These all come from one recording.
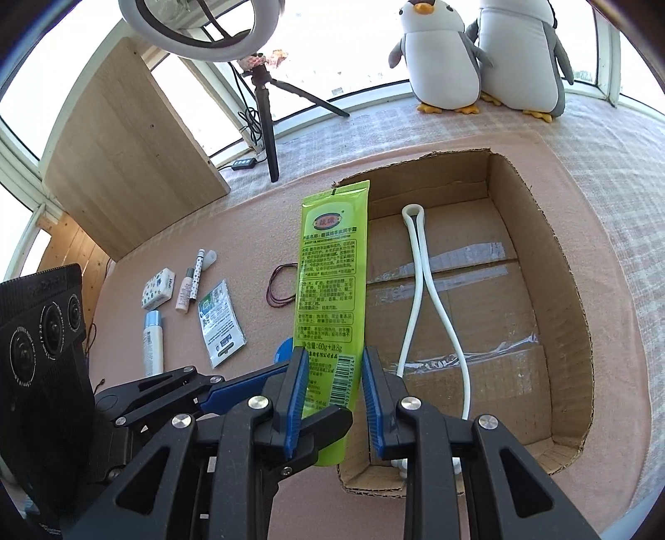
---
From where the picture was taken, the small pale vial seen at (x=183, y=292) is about 34 centimeters away.
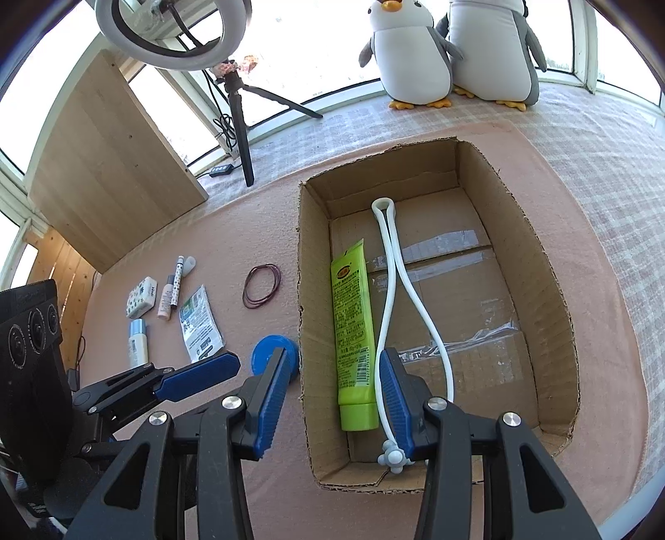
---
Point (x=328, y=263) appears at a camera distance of 24 centimeters.
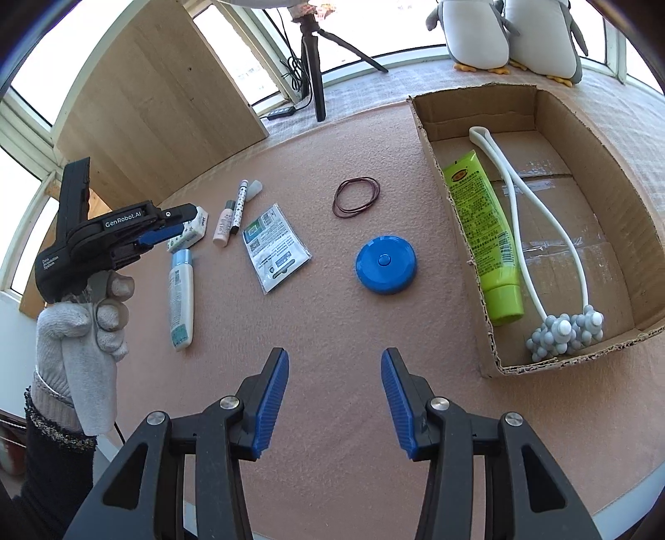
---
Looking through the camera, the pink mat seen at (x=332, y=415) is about 18 centimeters away.
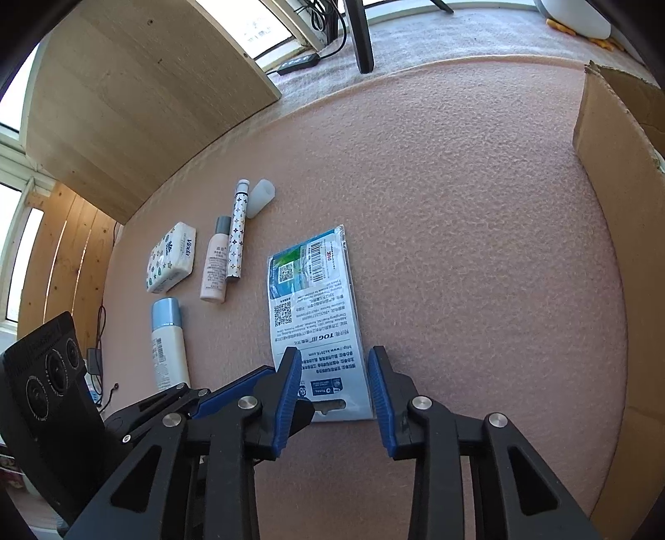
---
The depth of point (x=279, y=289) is 16 centimeters.
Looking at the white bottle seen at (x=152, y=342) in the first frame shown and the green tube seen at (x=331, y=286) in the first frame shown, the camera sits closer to the green tube.
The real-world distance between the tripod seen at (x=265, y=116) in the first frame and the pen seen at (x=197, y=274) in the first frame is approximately 26 centimeters.
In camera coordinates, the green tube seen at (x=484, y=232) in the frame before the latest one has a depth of 16 centimeters.
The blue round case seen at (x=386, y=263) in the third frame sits 20 centimeters from the camera.
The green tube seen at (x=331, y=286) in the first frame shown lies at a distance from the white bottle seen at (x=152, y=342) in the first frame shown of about 34 centimeters.
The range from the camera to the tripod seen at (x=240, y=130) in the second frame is 33 centimeters.
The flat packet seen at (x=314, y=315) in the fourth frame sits 14 centimeters from the camera.
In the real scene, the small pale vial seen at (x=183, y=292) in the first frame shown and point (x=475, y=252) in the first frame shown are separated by 38 centimeters, point to point.
